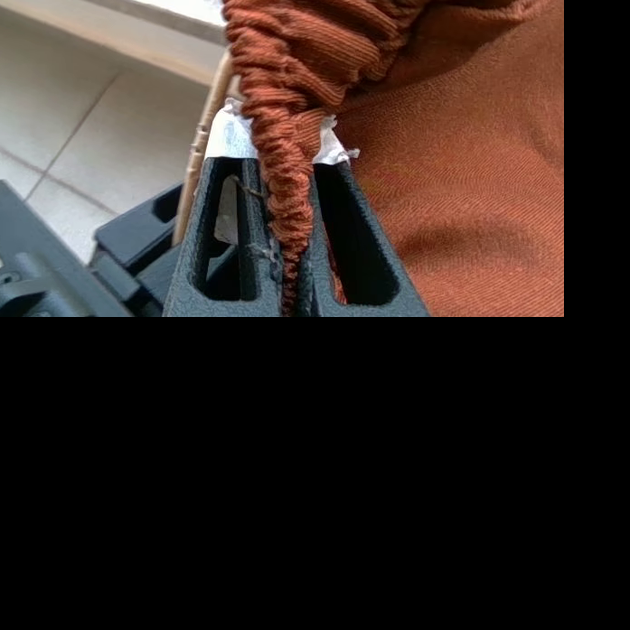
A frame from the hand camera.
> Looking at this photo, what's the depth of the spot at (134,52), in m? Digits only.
1.014
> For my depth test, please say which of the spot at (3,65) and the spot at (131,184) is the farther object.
spot at (3,65)
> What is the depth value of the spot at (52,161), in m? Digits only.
1.046
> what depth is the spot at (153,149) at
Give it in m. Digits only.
1.004
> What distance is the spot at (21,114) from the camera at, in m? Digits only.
1.114
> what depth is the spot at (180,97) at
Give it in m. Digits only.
1.034
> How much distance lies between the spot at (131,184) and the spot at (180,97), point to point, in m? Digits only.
0.178
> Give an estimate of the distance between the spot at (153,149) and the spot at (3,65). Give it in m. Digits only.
0.437
